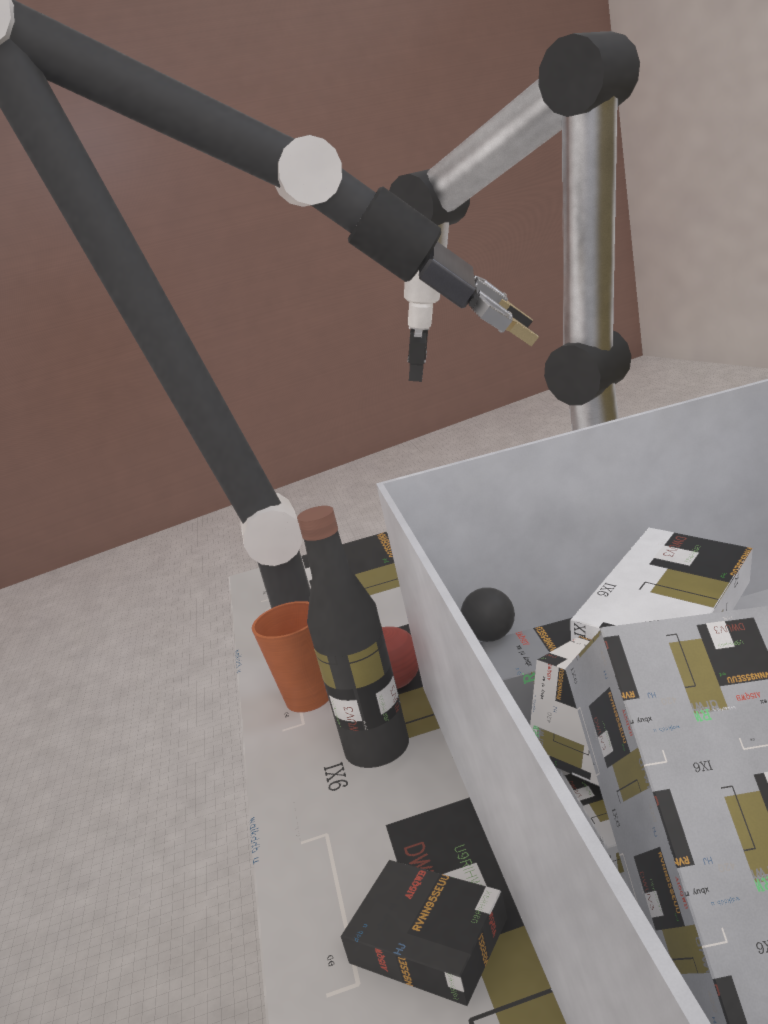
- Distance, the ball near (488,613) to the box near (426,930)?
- 25.5 cm
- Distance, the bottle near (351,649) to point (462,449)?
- 334.3 cm
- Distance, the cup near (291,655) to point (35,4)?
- 333.5 cm
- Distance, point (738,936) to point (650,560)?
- 40.2 cm
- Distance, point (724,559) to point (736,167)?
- 385.1 cm
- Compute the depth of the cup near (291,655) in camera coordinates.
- 77.7 cm
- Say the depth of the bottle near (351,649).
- 66.7 cm
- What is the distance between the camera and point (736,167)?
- 387.1 cm
